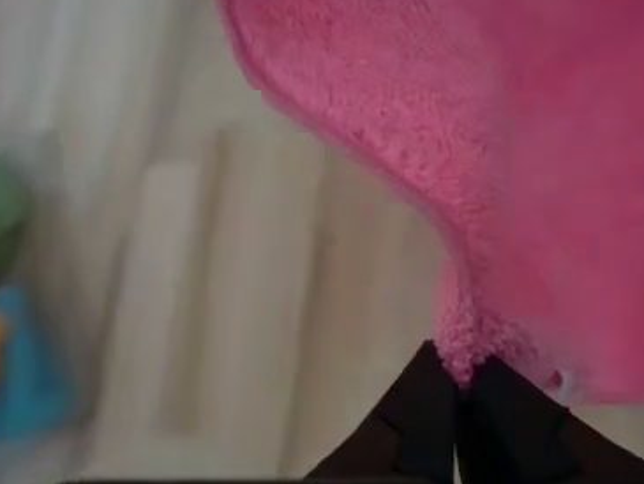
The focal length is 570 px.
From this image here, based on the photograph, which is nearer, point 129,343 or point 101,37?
point 129,343

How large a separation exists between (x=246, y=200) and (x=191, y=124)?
0.074 metres

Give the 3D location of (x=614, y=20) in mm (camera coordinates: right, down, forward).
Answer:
(159, -121, 297)

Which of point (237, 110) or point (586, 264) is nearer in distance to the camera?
point (586, 264)

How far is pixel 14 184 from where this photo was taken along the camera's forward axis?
468 millimetres

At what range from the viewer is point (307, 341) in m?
0.346

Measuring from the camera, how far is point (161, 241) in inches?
15.92

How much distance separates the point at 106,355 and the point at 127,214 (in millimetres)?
97

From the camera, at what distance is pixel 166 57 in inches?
17.25

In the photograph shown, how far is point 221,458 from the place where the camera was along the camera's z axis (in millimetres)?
351

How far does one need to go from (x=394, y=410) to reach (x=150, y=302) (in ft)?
1.137

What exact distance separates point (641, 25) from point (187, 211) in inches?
11.82

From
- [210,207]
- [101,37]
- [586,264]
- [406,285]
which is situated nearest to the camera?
[586,264]

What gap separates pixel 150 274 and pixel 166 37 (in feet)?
0.573

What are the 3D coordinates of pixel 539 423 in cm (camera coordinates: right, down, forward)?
(2.7, 2.2, 6.6)

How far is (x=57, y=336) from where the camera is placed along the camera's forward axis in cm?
42.0

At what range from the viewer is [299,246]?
362 millimetres

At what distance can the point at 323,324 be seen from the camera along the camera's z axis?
34.4cm

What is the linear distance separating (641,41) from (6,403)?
42.7cm

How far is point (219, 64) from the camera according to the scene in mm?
418

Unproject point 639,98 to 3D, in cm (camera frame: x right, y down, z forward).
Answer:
(17.2, -7.9, 29.3)

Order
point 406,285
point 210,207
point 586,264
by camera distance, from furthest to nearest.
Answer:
point 210,207, point 406,285, point 586,264

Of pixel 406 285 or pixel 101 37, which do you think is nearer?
pixel 406 285
